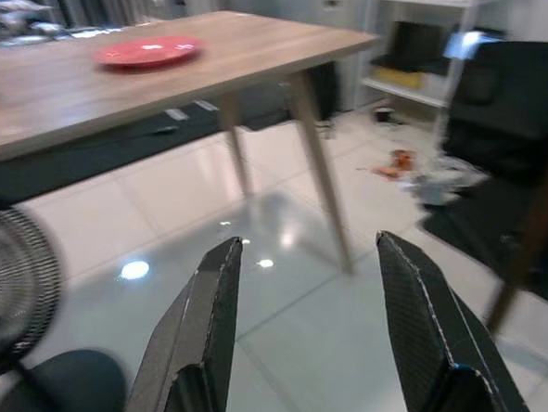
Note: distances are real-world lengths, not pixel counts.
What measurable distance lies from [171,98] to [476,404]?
1.776 feet

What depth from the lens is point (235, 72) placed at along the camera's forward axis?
0.602 metres

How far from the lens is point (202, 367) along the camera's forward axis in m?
0.067

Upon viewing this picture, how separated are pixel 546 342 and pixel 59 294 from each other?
1092 mm

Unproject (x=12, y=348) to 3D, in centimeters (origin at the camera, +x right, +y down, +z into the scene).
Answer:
(-40.8, 22.2, 58.7)

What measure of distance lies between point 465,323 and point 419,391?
0.058 ft

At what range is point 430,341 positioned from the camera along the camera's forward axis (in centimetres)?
7.3

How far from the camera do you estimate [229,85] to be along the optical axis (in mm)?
582

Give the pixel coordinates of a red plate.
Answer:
(149, 51)

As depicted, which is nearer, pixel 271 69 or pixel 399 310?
pixel 399 310

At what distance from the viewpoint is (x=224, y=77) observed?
1.925ft

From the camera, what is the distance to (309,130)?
2.788 feet

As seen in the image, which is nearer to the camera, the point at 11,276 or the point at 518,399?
the point at 518,399

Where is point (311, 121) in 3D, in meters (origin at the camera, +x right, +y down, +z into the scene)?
(0.084, -0.193, 0.842)

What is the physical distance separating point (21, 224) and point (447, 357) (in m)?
0.720

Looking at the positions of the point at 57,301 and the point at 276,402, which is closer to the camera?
the point at 57,301

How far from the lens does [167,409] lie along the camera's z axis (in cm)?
6.2

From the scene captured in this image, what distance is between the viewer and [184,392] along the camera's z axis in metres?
0.067

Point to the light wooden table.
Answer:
(62, 94)
